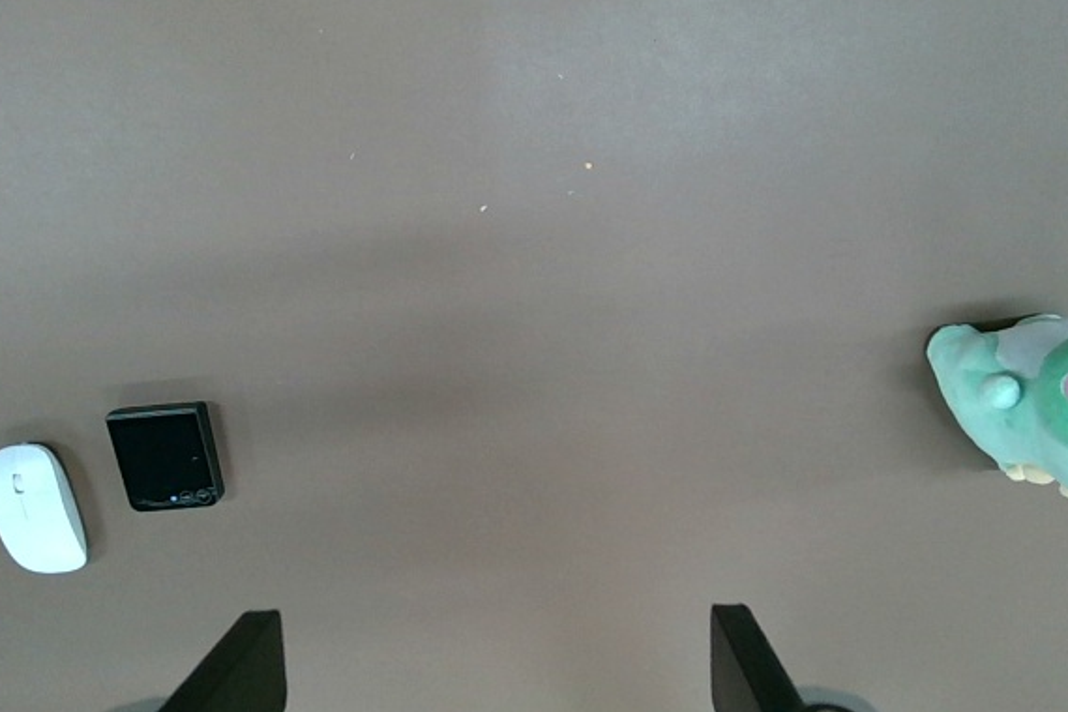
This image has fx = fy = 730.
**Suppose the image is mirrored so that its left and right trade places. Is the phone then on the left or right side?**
Right

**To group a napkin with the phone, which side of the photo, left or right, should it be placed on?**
Left

